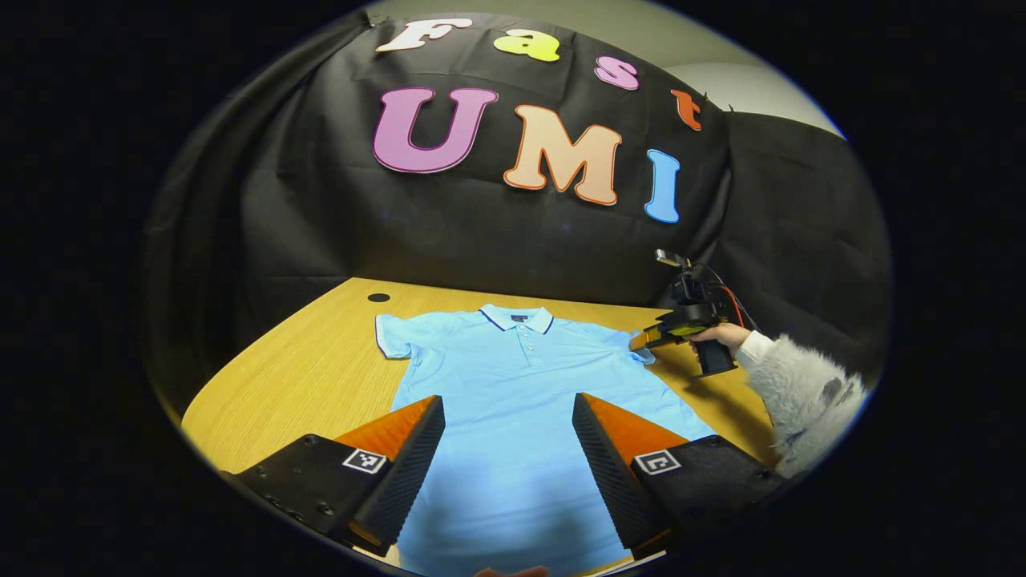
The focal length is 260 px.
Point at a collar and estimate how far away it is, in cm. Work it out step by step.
Location: (539, 317)
Opposite edges: (487, 316), (552, 321)
Apparent span = √((552 − 487)² + (321 − 316)²) = 65 px
Physical span ≈ 13.3 cm
Depth = focal length × physical span / apparent span = 260 × 13.3 / 65 = 53.2 cm
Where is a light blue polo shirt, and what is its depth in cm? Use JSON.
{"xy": [482, 353], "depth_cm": 36.9}
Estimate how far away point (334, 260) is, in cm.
55.4
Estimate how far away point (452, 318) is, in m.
0.477
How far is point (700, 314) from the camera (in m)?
0.290
